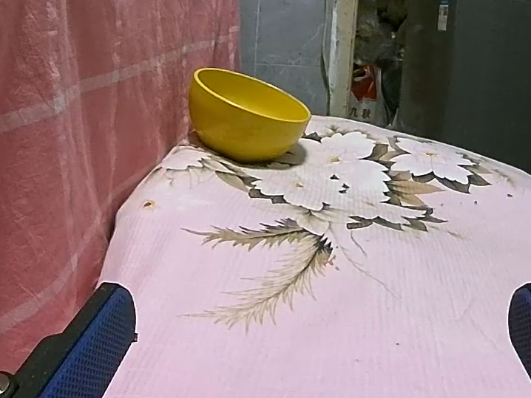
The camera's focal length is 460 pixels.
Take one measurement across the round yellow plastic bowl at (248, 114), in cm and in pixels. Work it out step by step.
Physical span ~ 12.5 cm
Opposite edges: (189, 95), (297, 141)
Apparent span = sqrt((297 - 189)**2 + (141 - 95)**2) = 117 px
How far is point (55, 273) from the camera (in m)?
0.244
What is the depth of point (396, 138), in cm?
57.7
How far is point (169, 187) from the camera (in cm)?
37.2
